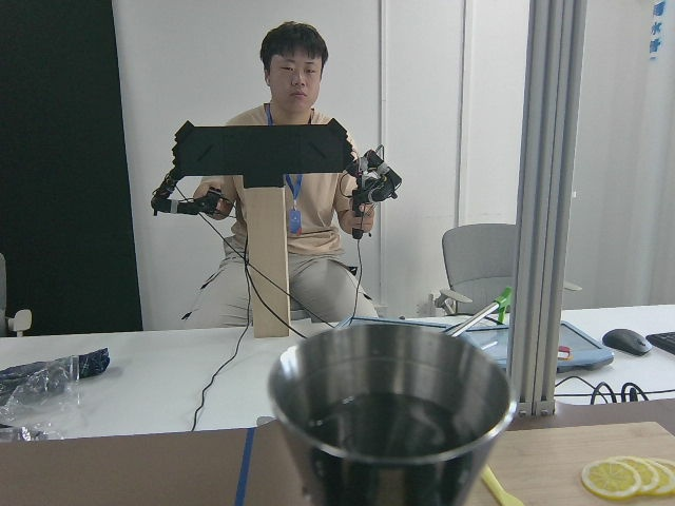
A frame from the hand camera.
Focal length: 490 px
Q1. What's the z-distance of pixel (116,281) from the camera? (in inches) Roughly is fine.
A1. Looks like 95 in.

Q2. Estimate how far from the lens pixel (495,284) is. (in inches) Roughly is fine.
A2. Approximately 89 in.

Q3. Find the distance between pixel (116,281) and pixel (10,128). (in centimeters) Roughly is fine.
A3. Roughly 84 cm.

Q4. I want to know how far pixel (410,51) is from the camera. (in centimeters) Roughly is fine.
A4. Somewhere near 247 cm.

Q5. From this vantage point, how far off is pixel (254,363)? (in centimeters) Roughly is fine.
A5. Estimated at 115 cm.

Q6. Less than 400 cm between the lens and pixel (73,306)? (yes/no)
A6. yes

